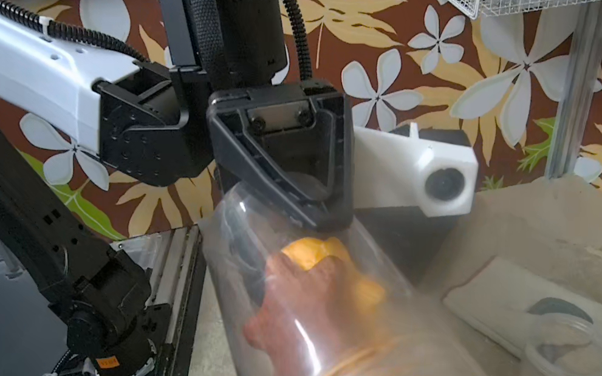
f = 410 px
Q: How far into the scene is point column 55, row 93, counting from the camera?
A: The camera is 30.3 cm from point column 55, row 93.
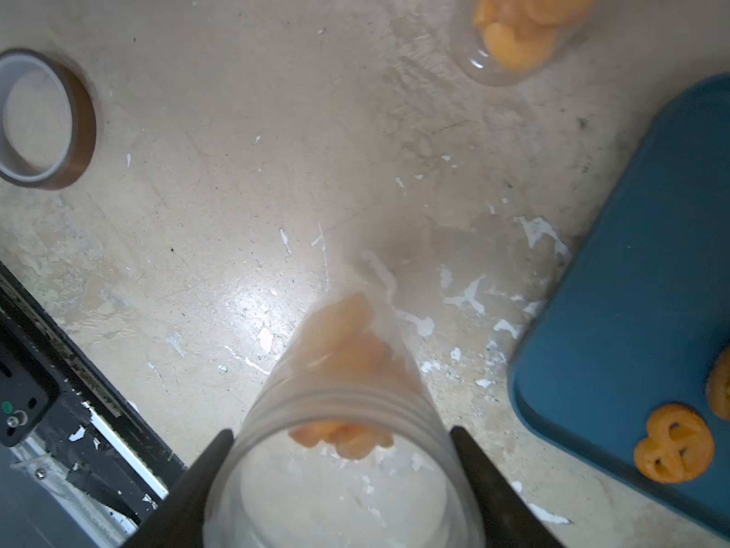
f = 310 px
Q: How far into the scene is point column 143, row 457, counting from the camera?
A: The camera is 24.4 cm from point column 143, row 457.
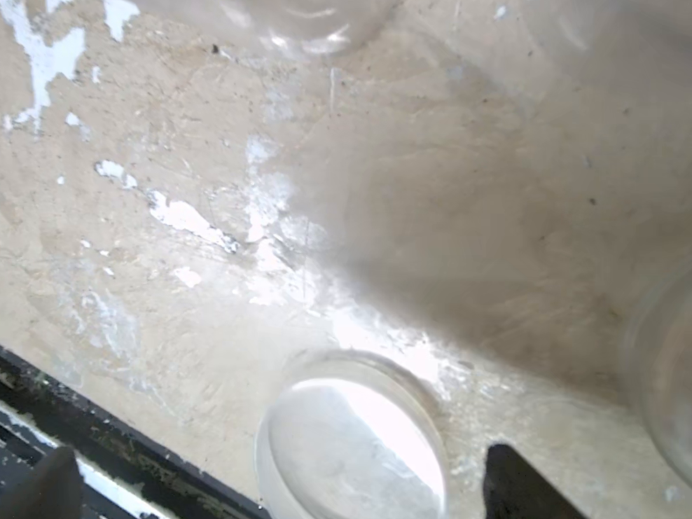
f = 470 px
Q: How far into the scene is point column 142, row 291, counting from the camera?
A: The camera is 18.2 cm from point column 142, row 291.
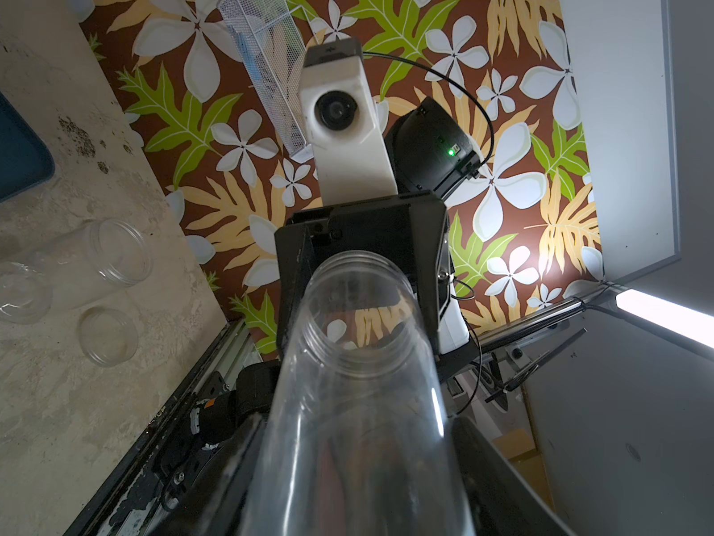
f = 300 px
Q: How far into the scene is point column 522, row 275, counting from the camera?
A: The camera is 77.2 cm from point column 522, row 275.
